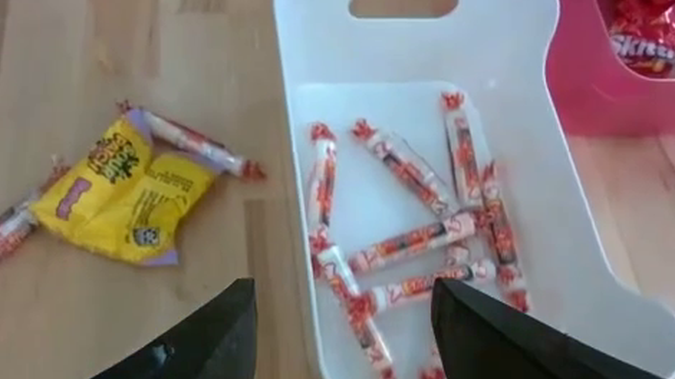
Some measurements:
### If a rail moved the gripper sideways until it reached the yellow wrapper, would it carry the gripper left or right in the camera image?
Left

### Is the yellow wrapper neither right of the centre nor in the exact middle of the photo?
Yes

